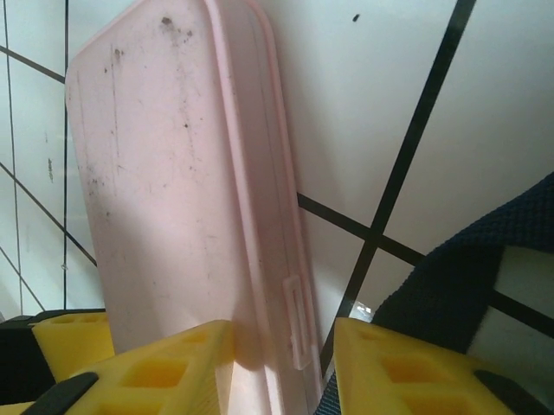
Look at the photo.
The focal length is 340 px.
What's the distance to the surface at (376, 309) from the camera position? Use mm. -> 97
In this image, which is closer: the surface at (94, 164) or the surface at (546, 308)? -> surface at (546, 308)
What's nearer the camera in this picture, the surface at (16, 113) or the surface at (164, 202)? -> surface at (164, 202)
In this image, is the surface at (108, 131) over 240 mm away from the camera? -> no
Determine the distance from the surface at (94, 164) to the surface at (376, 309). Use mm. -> 109
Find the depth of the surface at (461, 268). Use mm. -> 77
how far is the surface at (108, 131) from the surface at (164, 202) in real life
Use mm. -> 36
